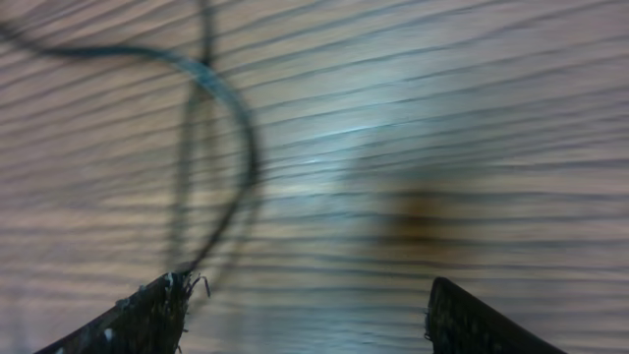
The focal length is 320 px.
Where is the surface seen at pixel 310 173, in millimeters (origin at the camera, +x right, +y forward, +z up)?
(-1, 132, 1)

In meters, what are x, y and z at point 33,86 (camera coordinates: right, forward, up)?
(-0.141, 0.160, 0.045)

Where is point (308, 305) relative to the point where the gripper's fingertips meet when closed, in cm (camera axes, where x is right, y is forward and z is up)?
(-0.1, 3.9, -2.0)

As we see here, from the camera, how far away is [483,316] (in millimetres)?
70

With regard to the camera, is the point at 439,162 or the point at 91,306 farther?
the point at 91,306

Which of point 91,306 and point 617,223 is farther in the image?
point 91,306

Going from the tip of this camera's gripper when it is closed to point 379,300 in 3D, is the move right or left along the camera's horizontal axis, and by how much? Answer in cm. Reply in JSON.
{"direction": "right", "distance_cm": 2.8}

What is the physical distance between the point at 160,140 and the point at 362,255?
103mm

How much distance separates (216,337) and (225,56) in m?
0.12

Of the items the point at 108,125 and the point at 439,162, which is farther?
the point at 108,125

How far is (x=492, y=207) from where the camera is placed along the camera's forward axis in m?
0.12

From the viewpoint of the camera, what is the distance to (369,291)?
0.421 ft

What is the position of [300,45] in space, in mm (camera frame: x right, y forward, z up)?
(-5, 132, 54)

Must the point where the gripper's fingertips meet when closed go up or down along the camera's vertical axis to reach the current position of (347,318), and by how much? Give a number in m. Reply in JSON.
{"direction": "down", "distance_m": 0.024}

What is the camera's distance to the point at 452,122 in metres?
0.12

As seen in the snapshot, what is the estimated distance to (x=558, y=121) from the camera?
113 mm

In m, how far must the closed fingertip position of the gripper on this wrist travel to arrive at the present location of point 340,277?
0.04

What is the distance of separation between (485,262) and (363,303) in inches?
1.94

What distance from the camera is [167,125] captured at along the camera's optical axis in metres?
0.14

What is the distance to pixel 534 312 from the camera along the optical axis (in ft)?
0.38

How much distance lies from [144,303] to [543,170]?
0.435 ft

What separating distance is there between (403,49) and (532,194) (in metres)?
0.07

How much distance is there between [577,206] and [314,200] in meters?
0.10

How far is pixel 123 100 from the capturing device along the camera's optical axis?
15.0 cm

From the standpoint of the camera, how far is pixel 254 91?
0.14m
